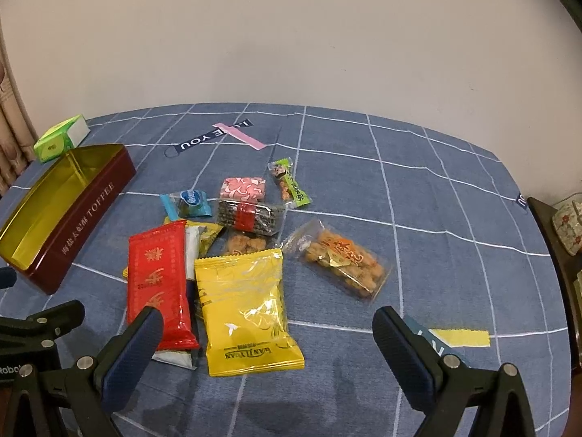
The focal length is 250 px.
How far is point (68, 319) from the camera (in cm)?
11.3
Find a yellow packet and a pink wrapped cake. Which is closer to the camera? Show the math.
Yellow packet: at (247, 310), depth ≈ 17.7 cm
Pink wrapped cake: at (243, 189), depth ≈ 26.4 cm
Depths: 17.7 < 26.4
Closer: yellow packet
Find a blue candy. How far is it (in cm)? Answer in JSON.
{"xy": [188, 200], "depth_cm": 25.8}
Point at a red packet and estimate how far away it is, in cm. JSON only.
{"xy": [158, 277], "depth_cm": 18.1}
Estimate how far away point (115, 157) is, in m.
0.29
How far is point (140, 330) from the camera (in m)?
0.08
